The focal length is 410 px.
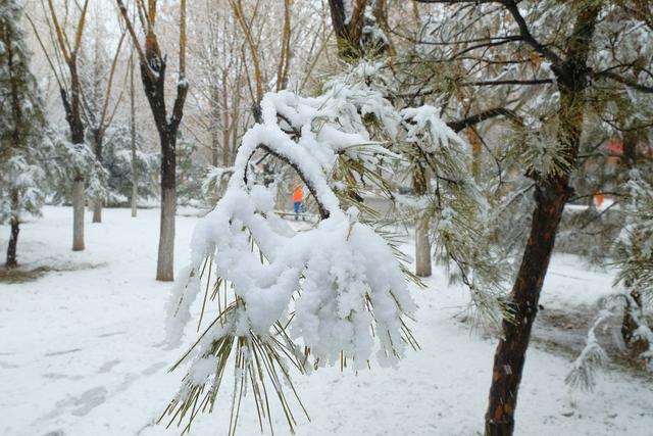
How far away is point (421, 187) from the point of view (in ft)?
6.19

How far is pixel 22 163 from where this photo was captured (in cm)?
766

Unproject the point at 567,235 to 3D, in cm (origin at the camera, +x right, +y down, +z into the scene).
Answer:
(323, 23, 543)

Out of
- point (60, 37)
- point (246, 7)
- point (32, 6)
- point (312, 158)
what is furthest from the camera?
point (32, 6)

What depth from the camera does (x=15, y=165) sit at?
7.57 meters

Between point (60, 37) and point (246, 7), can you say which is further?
point (246, 7)

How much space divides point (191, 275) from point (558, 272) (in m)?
10.4

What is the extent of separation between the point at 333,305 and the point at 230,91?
1115 cm

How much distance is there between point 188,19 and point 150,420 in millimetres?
11473

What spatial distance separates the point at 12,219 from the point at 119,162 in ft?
33.4

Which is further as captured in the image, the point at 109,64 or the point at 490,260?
the point at 109,64

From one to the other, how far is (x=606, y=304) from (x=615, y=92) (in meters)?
3.04

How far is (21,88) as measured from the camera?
758cm

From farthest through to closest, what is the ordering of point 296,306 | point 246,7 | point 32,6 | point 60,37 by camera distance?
point 32,6
point 246,7
point 60,37
point 296,306

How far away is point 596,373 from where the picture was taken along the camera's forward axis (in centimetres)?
437

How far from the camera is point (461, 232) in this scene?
1.72 meters

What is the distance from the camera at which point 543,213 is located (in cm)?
269

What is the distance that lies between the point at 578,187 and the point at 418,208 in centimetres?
482

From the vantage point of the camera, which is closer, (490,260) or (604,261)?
(490,260)

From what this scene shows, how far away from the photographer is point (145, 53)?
21.4ft

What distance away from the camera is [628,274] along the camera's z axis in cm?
216

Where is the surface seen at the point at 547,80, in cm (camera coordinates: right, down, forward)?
(135, -84, 247)

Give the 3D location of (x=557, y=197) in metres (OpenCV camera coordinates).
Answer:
(1.50, -0.13, 2.64)
